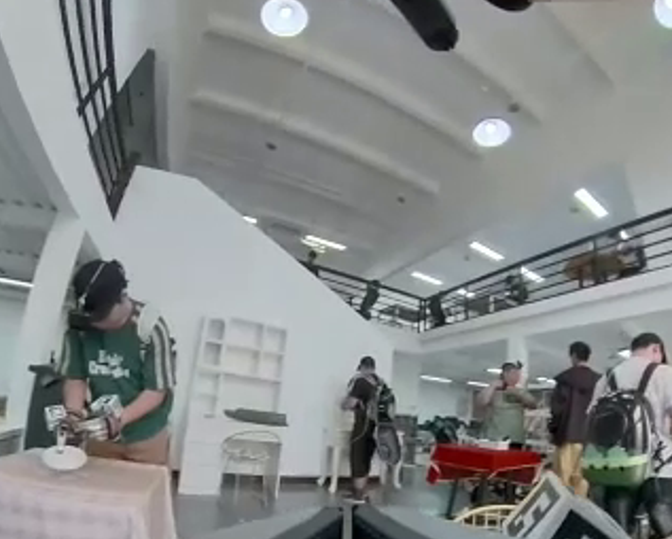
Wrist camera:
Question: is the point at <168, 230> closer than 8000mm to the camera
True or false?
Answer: True.

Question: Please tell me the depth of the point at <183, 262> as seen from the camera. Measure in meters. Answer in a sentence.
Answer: The z-distance from the camera to the point at <183, 262> is 3.612m.

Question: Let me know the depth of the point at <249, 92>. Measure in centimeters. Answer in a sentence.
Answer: The point at <249, 92> has a depth from the camera of 531.1cm.

